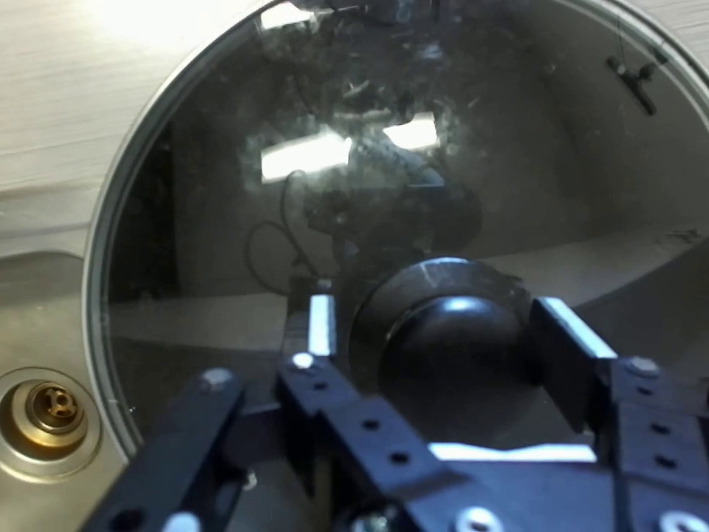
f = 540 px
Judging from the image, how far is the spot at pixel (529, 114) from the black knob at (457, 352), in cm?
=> 8.7 cm
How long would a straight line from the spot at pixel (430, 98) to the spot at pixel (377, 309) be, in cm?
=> 6.8 cm
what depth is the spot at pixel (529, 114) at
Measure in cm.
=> 18.2 cm
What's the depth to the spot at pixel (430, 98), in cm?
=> 17.0 cm
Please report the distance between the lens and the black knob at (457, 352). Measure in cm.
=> 14.8 cm
